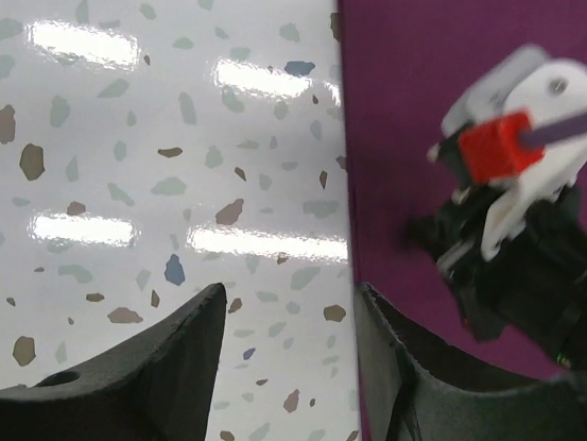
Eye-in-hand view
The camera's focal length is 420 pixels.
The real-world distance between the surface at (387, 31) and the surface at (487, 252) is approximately seventeen centimetres.
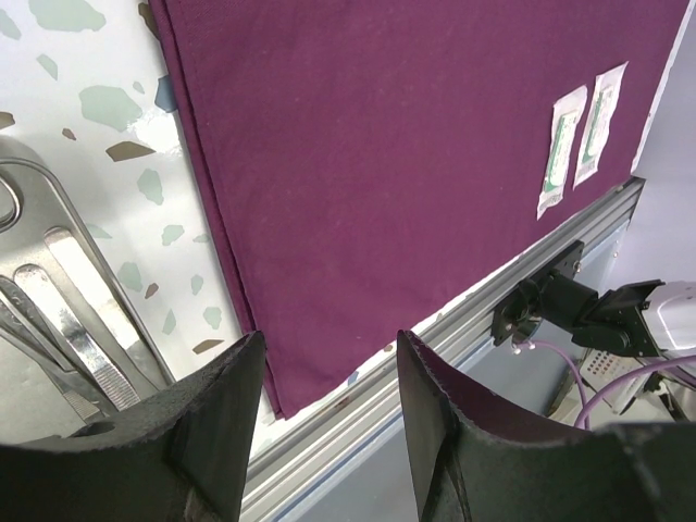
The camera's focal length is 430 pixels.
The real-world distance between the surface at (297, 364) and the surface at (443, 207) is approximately seventeen centimetres.
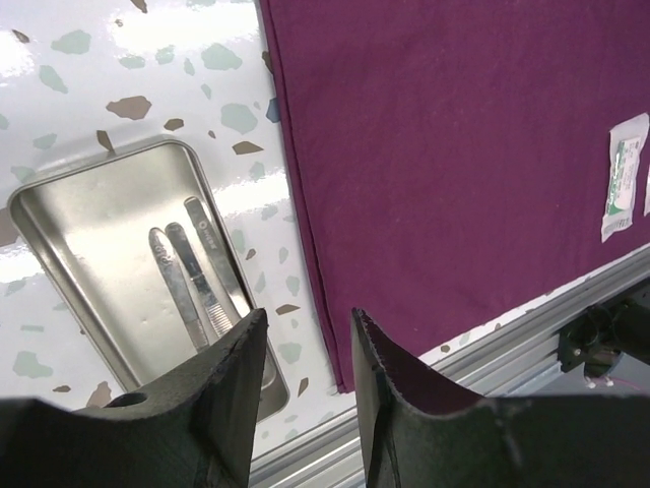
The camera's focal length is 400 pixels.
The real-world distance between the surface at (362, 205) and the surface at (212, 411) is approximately twenty-three centimetres.
